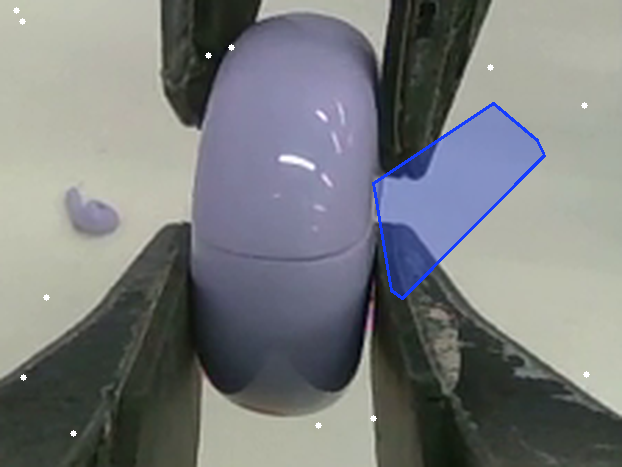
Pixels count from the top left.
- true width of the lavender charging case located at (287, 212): 21 mm
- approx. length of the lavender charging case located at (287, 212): 47 mm
